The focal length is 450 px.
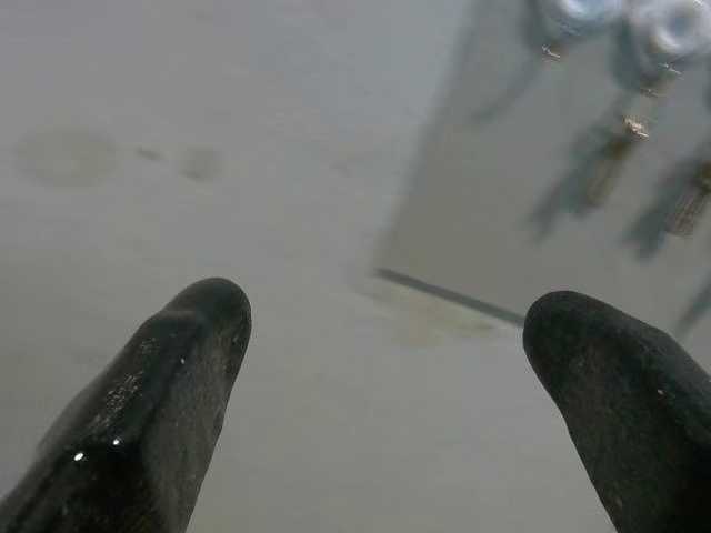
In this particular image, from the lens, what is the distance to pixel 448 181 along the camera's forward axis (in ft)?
1.029

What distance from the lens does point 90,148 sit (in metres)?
0.335

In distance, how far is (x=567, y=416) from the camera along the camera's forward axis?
8.8cm

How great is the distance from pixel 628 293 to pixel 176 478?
13.43 inches

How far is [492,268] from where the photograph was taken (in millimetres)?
331

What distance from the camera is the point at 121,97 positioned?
320 mm

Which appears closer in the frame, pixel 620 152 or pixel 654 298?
pixel 620 152

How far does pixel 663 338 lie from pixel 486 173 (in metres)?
0.249

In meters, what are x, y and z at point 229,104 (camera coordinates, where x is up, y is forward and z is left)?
(0.116, 0.313, 0.092)

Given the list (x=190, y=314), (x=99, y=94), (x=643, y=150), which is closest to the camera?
(x=190, y=314)

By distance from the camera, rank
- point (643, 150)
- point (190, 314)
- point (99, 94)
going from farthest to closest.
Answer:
point (99, 94), point (643, 150), point (190, 314)

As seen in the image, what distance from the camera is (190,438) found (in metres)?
0.071

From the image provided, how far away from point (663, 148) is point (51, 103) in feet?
1.402

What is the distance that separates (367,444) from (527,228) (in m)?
0.232

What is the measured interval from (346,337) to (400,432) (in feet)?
0.338

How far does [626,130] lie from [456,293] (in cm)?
15.7

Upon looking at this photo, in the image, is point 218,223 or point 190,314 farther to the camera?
point 218,223

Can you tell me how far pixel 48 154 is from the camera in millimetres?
339

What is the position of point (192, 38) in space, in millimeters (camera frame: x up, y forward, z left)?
(157, 301, 113)

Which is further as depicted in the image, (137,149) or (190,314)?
(137,149)

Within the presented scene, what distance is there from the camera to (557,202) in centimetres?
30.8

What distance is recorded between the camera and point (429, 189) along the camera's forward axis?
0.317 meters

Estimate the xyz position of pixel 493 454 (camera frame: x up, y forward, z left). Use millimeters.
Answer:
(-162, 389, -117)
